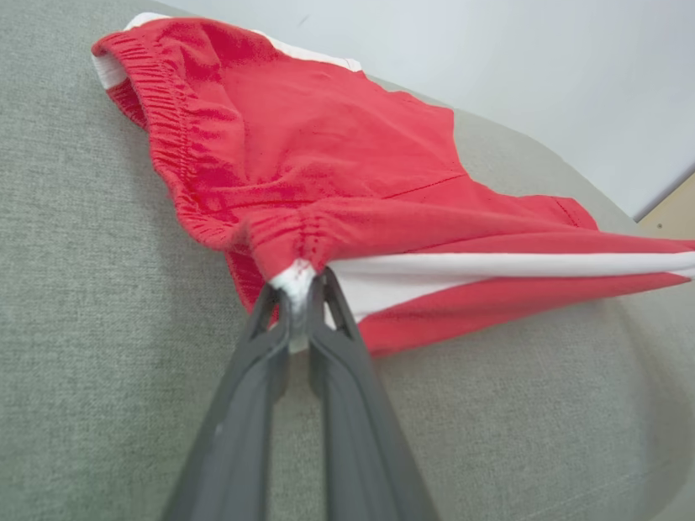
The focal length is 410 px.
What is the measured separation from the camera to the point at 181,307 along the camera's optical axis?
0.142 metres

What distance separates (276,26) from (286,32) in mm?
16

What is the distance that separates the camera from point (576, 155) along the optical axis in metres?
1.044

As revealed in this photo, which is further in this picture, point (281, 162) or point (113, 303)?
point (281, 162)

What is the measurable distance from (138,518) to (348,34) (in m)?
0.652

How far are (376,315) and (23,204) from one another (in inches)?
5.15

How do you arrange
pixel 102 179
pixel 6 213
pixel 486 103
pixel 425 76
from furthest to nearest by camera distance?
pixel 486 103 > pixel 425 76 > pixel 102 179 > pixel 6 213

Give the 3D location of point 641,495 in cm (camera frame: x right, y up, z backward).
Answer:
(14.5, -11.6, -22.3)

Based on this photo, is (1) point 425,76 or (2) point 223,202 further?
(1) point 425,76

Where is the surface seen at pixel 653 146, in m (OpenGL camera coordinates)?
(0.797, 0.300, -1.156)

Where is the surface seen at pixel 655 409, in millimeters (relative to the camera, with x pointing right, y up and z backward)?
(184, -90, -272)

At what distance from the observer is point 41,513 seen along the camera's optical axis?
0.094 metres

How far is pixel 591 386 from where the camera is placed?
0.817 ft

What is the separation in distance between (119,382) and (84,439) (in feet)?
0.059

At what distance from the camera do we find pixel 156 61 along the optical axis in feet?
0.546

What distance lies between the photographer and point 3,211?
0.408 feet

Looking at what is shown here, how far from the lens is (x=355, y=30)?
0.608 metres

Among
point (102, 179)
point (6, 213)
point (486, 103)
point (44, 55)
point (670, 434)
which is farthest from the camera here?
point (486, 103)

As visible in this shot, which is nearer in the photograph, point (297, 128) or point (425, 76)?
point (297, 128)

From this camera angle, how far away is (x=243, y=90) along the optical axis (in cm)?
22.2

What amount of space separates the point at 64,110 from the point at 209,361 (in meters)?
0.130

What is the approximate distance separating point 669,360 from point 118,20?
0.449 metres

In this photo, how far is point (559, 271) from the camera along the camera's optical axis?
0.657 ft
